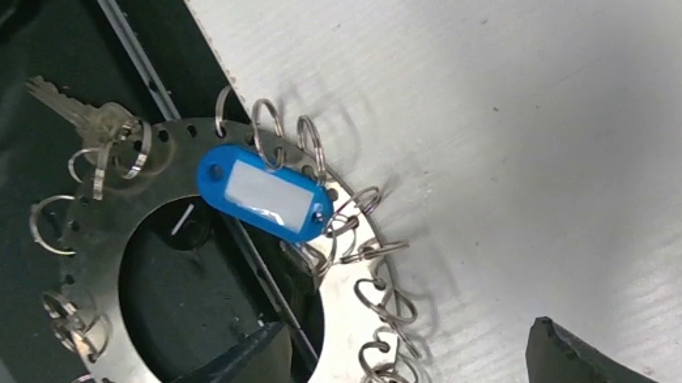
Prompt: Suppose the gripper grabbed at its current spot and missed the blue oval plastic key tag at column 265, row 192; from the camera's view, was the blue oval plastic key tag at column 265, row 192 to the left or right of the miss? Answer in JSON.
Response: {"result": "left"}

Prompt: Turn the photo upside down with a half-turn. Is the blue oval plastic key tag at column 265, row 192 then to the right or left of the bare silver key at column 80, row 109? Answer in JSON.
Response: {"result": "left"}

